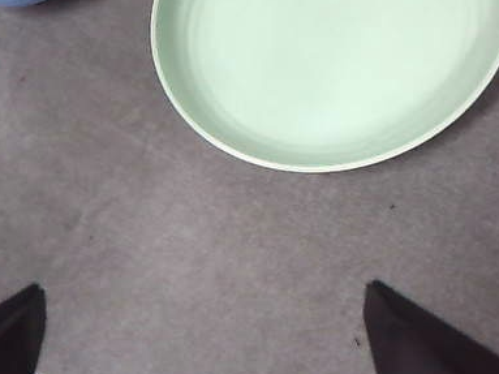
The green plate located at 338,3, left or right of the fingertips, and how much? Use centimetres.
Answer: 8.0 cm to the right to line up with the green plate located at 338,3.
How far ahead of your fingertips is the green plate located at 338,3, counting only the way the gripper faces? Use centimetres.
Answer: About 26.2 cm along the axis.
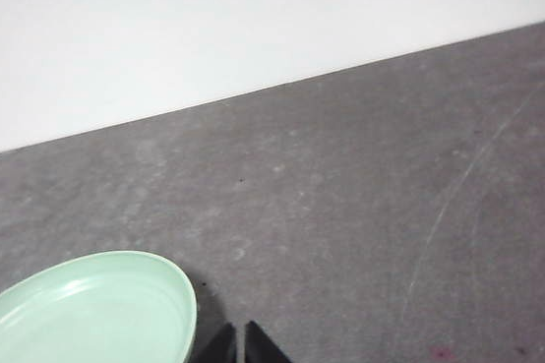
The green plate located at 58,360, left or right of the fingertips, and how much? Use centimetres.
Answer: 12.7 cm to the left to line up with the green plate located at 58,360.
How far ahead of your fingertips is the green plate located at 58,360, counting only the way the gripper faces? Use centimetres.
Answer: About 15.6 cm along the axis.
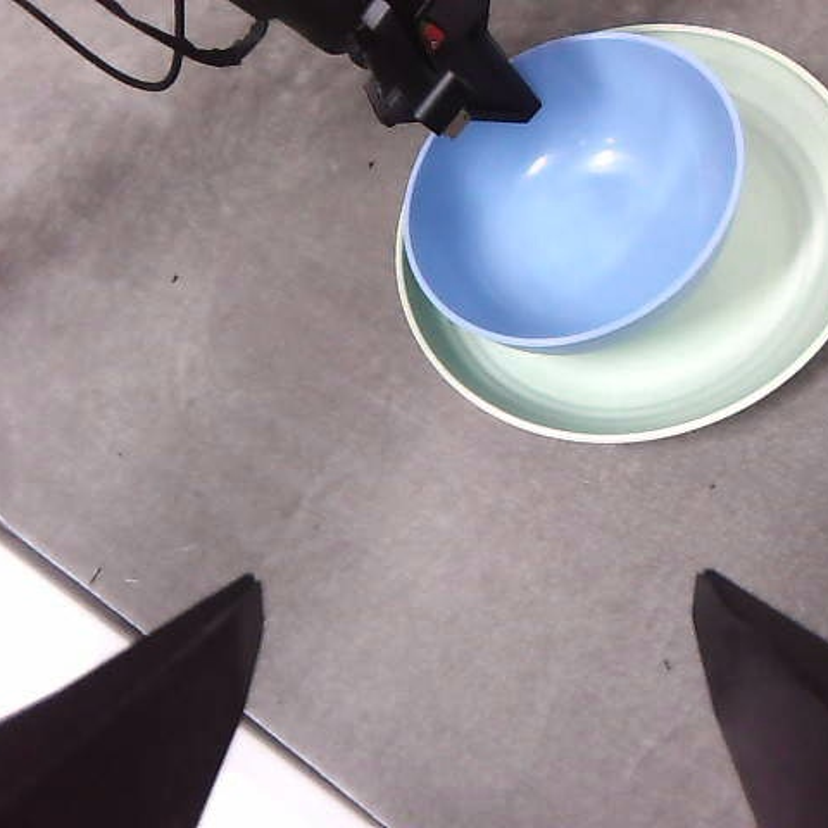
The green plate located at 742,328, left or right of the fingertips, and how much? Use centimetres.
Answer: 11.2 cm to the right to line up with the green plate located at 742,328.
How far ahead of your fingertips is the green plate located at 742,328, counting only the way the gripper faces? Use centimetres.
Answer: About 21.6 cm along the axis.
